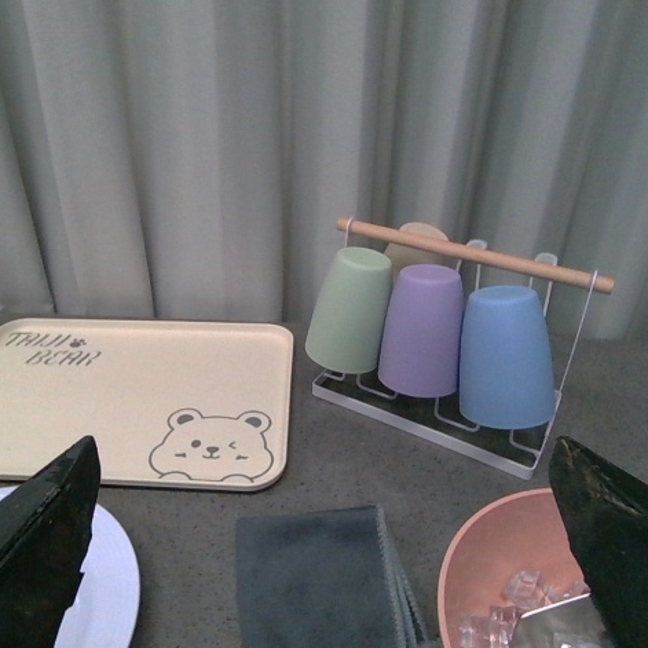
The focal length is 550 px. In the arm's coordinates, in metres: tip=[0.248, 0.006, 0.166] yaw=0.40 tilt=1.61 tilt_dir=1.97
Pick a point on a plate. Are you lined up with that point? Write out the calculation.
Plate: at (101, 617)
Where the gripper would land if it went straight down: below the picture
Error right in the picture ≈ -0.129 m
Error up in the picture ≈ 0.152 m
Picture right, in the arm's axes = (cos(yaw), sin(yaw)) = (cos(0.40), sin(0.40)) = (0.921, 0.389)
Picture up, in the arm's axes = (-sin(yaw), cos(yaw)) = (-0.389, 0.921)
Move = error right × picture right + error up × picture up = -0.129 × (0.921, 0.389) + 0.152 × (-0.389, 0.921) = (-0.178, 0.090) m
Target = tip + move = (0.248, 0.006) + (-0.178, 0.090) = (0.070, 0.096) m
Distance to move = √((-0.178)² + 0.090²) = 0.199 m
Lined up (within 0.02 m)? 0.199 ≥ 0.02, so no
